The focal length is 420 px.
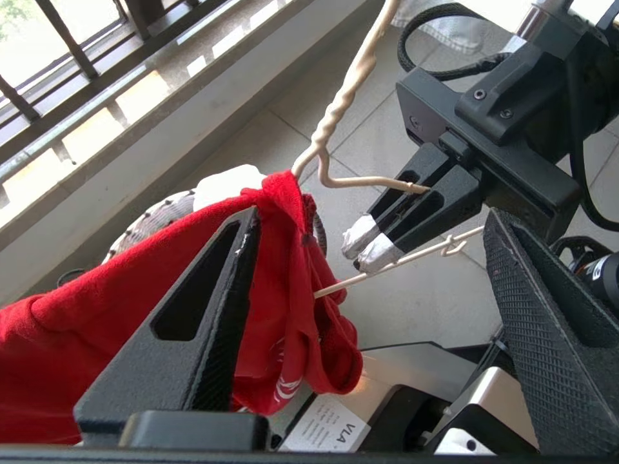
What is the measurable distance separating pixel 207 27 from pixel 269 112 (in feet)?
0.970

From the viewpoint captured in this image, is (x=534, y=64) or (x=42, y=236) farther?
(x=42, y=236)

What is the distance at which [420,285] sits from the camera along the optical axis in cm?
99.2

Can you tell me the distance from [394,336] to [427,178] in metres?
0.793

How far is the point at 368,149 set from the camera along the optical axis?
1.129 metres

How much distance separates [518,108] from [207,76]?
32.58 inches

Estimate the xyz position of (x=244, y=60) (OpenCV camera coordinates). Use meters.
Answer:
(-0.147, -0.393, 0.975)

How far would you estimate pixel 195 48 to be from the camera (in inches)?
35.69

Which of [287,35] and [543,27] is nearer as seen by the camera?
[543,27]

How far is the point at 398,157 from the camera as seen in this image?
3.684ft

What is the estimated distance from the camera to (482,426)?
448 millimetres

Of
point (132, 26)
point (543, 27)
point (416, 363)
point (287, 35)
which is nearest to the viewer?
point (543, 27)

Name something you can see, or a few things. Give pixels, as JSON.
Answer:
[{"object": "off-white wire hanger", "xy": [336, 109]}]

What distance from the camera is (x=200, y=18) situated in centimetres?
90.4

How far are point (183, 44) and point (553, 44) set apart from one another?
2.876 feet

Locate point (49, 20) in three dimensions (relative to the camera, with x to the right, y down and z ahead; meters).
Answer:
(-0.414, -0.338, 0.699)

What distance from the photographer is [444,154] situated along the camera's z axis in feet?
0.715

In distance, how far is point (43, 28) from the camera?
744 millimetres
